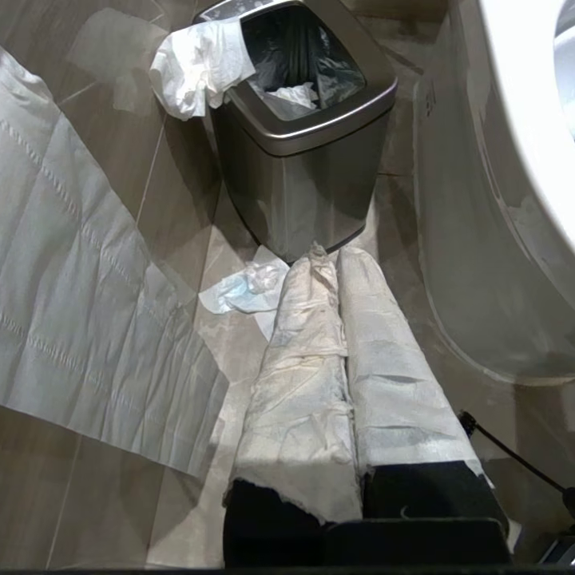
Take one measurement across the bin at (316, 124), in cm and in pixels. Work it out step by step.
Real size ~ 22.6 cm
Edges: (208, 134), (388, 118)
Size in pixels = sqrt((388 - 208)**2 + (134 - 118)**2) = 181 px
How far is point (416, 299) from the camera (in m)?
0.81
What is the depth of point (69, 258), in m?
0.21
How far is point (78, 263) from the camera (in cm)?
21.6
